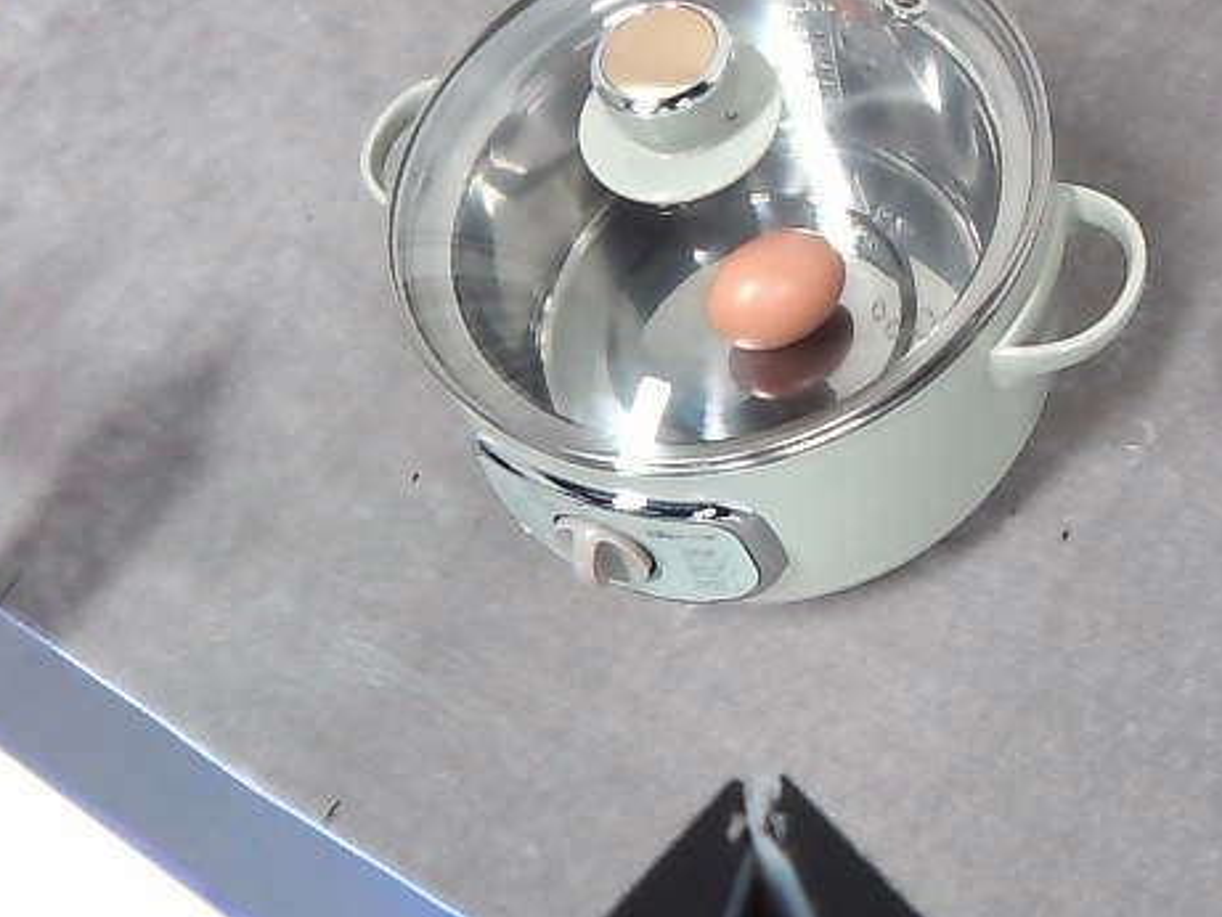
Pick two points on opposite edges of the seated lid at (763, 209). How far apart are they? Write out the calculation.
True span ≈ 24.4 cm
Edges: (393, 209), (1043, 209)
Span in the image = 1043 − 393 = 650 px
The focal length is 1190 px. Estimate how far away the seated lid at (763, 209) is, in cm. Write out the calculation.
Depth = focal length × true span ÷ span in the image = 1190 × 24.4 ÷ 650 = 44.7 cm
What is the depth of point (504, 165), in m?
0.489
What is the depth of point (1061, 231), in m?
0.410
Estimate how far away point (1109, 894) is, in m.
0.440
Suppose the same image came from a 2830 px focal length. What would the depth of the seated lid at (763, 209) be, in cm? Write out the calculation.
Depth = focal length × true span ÷ span in the image = 2830 × 24.4 ÷ 650 = 106.2 cm
